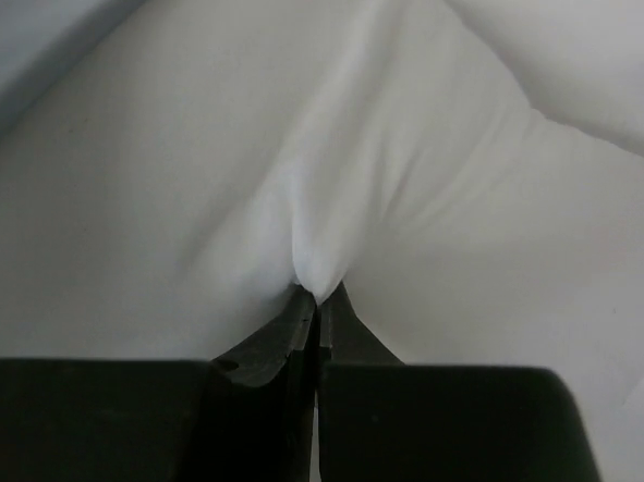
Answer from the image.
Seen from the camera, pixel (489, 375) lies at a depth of 0.033 meters.
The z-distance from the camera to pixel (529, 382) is 0.032 meters.
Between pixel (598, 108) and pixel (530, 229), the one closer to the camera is pixel (530, 229).
